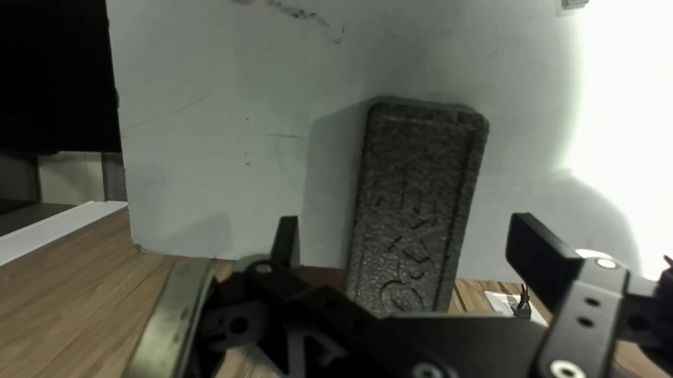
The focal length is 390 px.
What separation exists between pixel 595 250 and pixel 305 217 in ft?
0.484

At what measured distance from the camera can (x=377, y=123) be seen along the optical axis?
178 millimetres

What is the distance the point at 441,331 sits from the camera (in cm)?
9.1

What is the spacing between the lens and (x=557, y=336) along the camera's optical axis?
79 mm

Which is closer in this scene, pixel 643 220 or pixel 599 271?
pixel 599 271

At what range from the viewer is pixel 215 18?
7.60 inches

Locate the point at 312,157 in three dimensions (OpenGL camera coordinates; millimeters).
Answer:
(-12, 16, -202)

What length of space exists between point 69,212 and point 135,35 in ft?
4.108

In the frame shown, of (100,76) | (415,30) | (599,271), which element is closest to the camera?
(599,271)

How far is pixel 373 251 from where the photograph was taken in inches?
7.56

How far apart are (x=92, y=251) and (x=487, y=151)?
3.347 ft

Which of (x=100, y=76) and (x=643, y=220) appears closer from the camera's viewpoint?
(x=643, y=220)

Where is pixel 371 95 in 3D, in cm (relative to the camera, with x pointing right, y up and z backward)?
(1.8, 4.6, -19.1)

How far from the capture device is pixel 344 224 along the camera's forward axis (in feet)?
0.679

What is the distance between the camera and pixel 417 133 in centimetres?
17.7

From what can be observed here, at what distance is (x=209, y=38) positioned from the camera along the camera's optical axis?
0.196m

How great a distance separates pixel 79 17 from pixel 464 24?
0.234m

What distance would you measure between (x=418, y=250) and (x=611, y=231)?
9.6cm

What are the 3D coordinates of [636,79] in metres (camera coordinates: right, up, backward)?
(0.137, 0.050, -0.175)

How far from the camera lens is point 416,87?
188 mm

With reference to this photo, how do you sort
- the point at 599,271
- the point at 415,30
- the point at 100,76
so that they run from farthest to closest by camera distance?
the point at 100,76 > the point at 415,30 > the point at 599,271

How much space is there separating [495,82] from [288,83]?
0.100 meters
